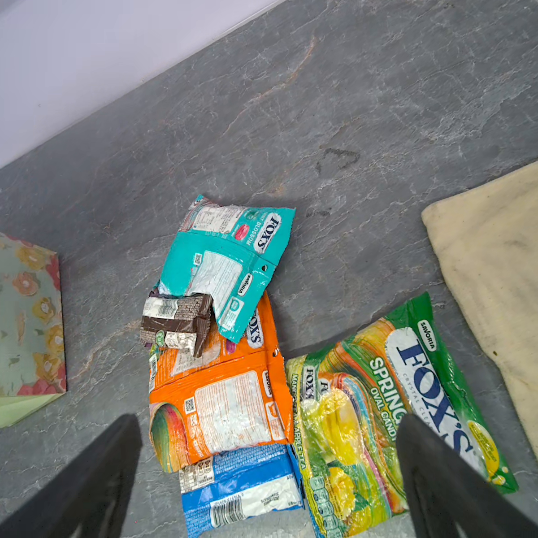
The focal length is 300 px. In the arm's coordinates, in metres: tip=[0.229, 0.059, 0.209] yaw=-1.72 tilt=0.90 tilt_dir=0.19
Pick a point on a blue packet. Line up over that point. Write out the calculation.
Blue packet: pixel (241, 489)
Where the gripper would land: (345, 401)
Offset right in the picture ≈ -0.097 m
Offset up in the picture ≈ -0.068 m
Picture right, in the arm's axes = (cos(yaw), sin(yaw)) = (cos(-1.72), sin(-1.72)) = (-0.149, -0.989)
Picture up, in the arm's axes = (-sin(yaw), cos(yaw)) = (0.989, -0.149)
Move = offset right × picture right + offset up × picture up = -0.097 × (-0.149, -0.989) + (-0.068) × (0.989, -0.149) = (-0.053, 0.106) m
Goal = tip + move = (0.229, 0.059) + (-0.053, 0.106) = (0.176, 0.165) m
Length of the move = √((-0.053)² + 0.106²) = 0.119 m
Lined up to begin with (within 0.02 m)? 0.119 ≥ 0.02, so no
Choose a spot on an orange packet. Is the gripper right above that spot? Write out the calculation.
Orange packet: pixel (223, 400)
Where the gripper would land: (345, 401)
Offset right in the picture ≈ -0.105 m
Offset up in the picture ≈ -0.001 m
Picture right, in the arm's axes = (cos(yaw), sin(yaw)) = (cos(-1.72), sin(-1.72)) = (-0.149, -0.989)
Picture up, in the arm's axes = (-sin(yaw), cos(yaw)) = (0.989, -0.149)
Move = offset right × picture right + offset up × picture up = -0.105 × (-0.149, -0.989) + (-0.001) × (0.989, -0.149) = (0.015, 0.104) m
Goal = tip + move = (0.229, 0.059) + (0.015, 0.104) = (0.244, 0.163) m
Length of the move = √(0.015² + 0.104²) = 0.105 m
Lined up (within 0.02 m)? 0.105 ≥ 0.02, so no
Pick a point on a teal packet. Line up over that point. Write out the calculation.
Teal packet: pixel (228, 260)
Where the gripper would land: (345, 401)
Offset right in the picture ≈ -0.094 m
Offset up in the picture ≈ 0.115 m
Picture right, in the arm's axes = (cos(yaw), sin(yaw)) = (cos(-1.72), sin(-1.72)) = (-0.149, -0.989)
Picture up, in the arm's axes = (-sin(yaw), cos(yaw)) = (0.989, -0.149)
Move = offset right × picture right + offset up × picture up = -0.094 × (-0.149, -0.989) + 0.115 × (0.989, -0.149) = (0.128, 0.076) m
Goal = tip + move = (0.229, 0.059) + (0.128, 0.076) = (0.357, 0.135) m
Length of the move = √(0.128² + 0.076²) = 0.149 m
Lined up to begin with (within 0.02 m)? 0.149 ≥ 0.02, so no
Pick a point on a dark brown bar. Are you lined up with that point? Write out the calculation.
Dark brown bar: pixel (176, 321)
Where the gripper would land: (345, 401)
Offset right in the picture ≈ -0.158 m
Offset up in the picture ≈ 0.067 m
Picture right, in the arm's axes = (cos(yaw), sin(yaw)) = (cos(-1.72), sin(-1.72)) = (-0.149, -0.989)
Picture up, in the arm's axes = (-sin(yaw), cos(yaw)) = (0.989, -0.149)
Move = offset right × picture right + offset up × picture up = -0.158 × (-0.149, -0.989) + 0.067 × (0.989, -0.149) = (0.090, 0.146) m
Goal = tip + move = (0.229, 0.059) + (0.090, 0.146) = (0.319, 0.205) m
Length of the move = √(0.090² + 0.146²) = 0.172 m
Lined up (within 0.02 m)? 0.172 ≥ 0.02, so no
